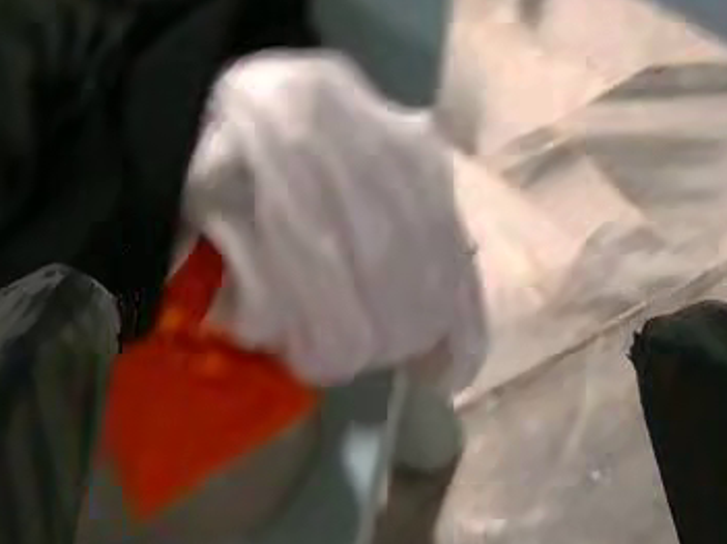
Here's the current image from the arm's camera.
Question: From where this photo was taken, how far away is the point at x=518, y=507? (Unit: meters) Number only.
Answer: 0.943

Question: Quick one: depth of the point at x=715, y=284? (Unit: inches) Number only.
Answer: 44.1

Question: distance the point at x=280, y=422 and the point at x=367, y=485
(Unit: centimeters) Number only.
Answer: 24.2

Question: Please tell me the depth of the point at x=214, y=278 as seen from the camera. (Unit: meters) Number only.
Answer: 0.389

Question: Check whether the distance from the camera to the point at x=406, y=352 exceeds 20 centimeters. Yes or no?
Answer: yes

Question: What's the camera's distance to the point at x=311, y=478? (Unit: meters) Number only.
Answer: 0.671

